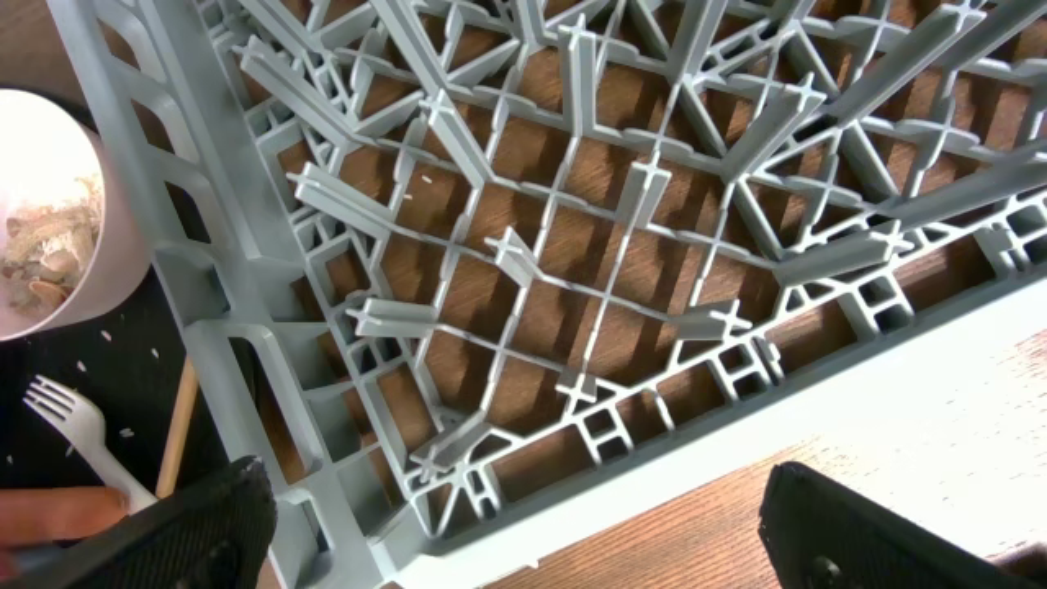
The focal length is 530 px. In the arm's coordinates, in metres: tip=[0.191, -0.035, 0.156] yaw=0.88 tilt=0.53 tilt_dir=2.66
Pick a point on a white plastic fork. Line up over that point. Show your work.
White plastic fork: at (53, 400)
Going straight down, the gripper lands at: (562, 393)
Offset right in the picture ≈ -0.283 m
Offset up in the picture ≈ -0.008 m
Picture right, in the arm's axes = (cos(yaw), sin(yaw)) = (cos(0.88), sin(0.88)) = (0.637, 0.771)
Picture up, in the arm's axes = (-sin(yaw), cos(yaw)) = (-0.771, 0.637)
Move = offset right × picture right + offset up × picture up = -0.283 × (0.637, 0.771) + (-0.008) × (-0.771, 0.637) = (-0.174, -0.223) m
Target = tip + move = (0.191, -0.035) + (-0.174, -0.223) = (0.017, -0.258) m
Length of the move = √((-0.174)² + (-0.223)²) = 0.283 m
Lined up to begin with (within 0.02 m)? 0.283 ≥ 0.02, so no
